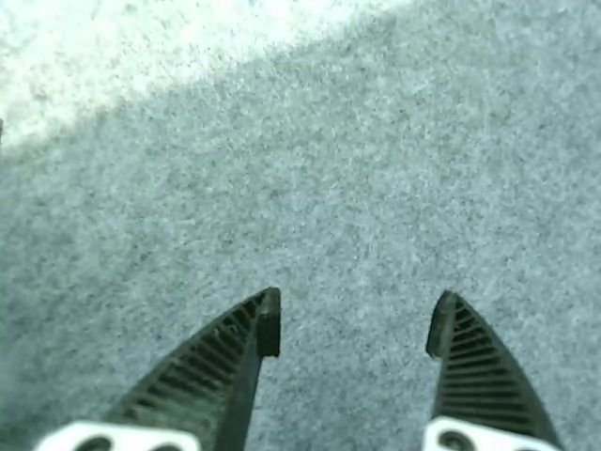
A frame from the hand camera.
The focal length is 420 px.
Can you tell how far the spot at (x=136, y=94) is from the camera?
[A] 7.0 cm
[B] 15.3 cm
[B]
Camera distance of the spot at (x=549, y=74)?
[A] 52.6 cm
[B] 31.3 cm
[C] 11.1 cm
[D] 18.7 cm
[D]
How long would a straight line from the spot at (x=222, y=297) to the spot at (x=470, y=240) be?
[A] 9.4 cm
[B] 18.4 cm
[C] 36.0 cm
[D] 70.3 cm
[A]
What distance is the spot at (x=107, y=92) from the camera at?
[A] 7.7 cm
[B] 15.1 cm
[B]
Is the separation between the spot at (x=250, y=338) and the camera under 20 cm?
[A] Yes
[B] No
[A]
